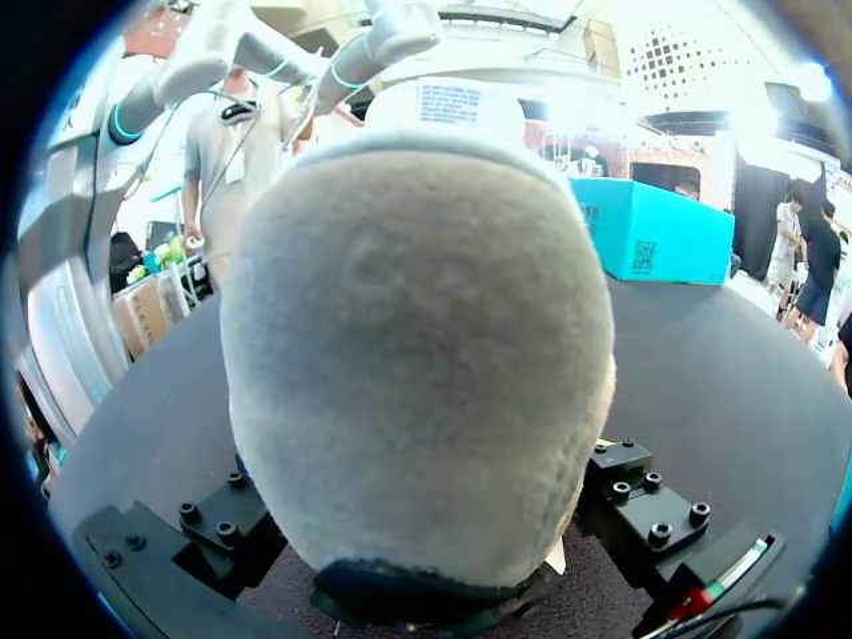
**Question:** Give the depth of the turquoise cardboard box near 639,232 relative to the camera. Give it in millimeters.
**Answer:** Roughly 295 mm from the viewpoint.

